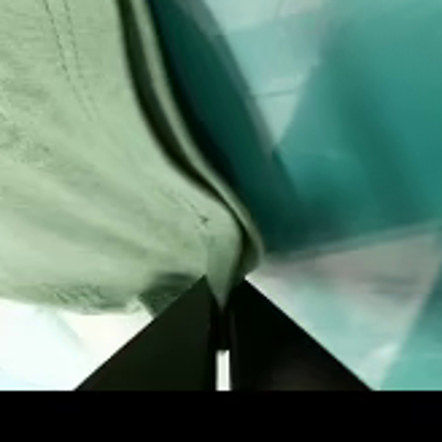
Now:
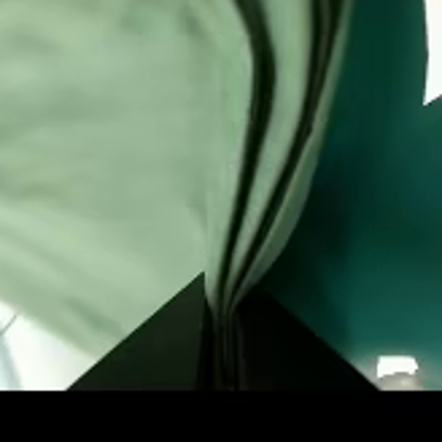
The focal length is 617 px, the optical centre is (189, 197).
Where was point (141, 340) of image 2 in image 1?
on the gripper
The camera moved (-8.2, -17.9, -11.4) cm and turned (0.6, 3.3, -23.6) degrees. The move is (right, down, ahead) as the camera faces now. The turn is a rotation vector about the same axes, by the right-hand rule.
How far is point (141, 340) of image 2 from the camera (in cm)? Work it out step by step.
Same point in image 1: it moves with the camera, so can't triangulate
Depth by eye ~ 12.3 cm
